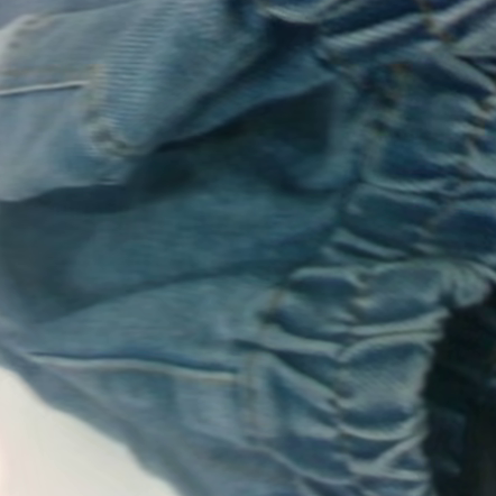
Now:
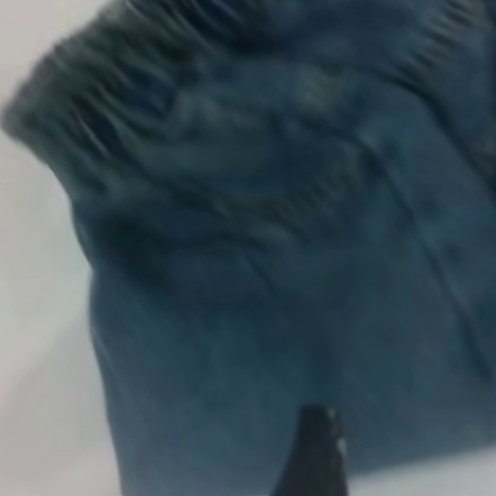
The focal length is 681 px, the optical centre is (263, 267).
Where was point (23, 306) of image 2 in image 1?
out of view
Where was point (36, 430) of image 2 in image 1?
out of view
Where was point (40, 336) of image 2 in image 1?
out of view
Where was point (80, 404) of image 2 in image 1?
out of view
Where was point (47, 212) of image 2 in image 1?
out of view
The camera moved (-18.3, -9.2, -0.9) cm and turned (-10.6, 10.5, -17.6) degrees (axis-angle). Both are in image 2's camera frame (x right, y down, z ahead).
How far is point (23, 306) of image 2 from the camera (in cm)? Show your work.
In image 1: out of view, so can't triangulate
Estimated depth ≈ 36.6 cm
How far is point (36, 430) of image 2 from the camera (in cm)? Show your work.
In image 1: out of view, so can't triangulate
Estimated depth ≈ 34.5 cm
